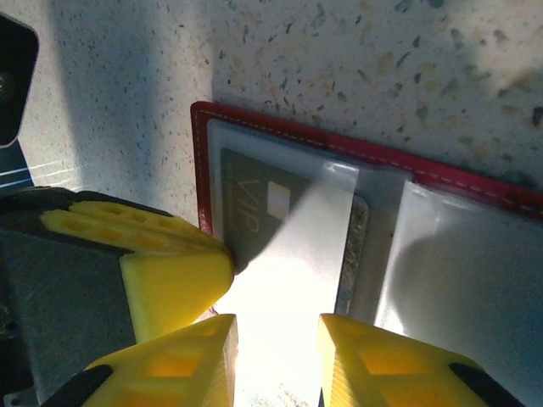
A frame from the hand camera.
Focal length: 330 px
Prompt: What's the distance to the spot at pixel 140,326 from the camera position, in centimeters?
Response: The spot at pixel 140,326 sits about 10 centimeters away.

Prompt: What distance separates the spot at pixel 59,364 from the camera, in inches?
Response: Around 4 inches.

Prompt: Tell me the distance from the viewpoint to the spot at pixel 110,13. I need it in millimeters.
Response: About 153 millimeters.

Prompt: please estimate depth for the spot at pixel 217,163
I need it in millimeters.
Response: 122 millimeters, roughly.

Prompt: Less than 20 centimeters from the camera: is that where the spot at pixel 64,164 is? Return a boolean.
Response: false

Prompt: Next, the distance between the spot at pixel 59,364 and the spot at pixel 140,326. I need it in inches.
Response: Looks like 1 inch.

